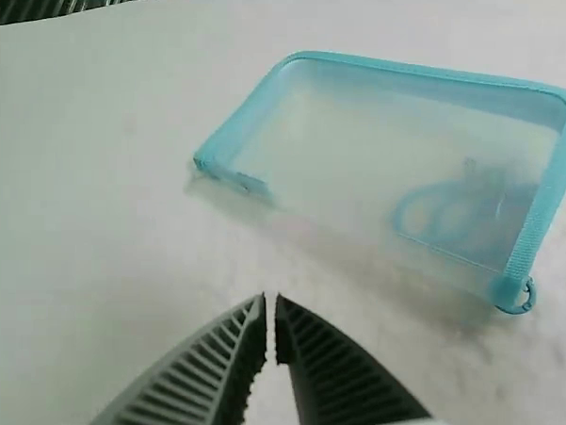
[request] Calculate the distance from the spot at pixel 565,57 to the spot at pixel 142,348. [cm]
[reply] Roughly 33.2 cm.
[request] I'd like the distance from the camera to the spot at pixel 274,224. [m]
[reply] Approximately 0.276 m.
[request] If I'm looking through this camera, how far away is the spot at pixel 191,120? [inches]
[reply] That's 13.1 in.
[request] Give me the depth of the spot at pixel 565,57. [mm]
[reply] I'd say 282 mm.
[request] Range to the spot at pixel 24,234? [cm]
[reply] I'd estimate 32.1 cm.
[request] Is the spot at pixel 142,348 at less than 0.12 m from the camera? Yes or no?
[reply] no
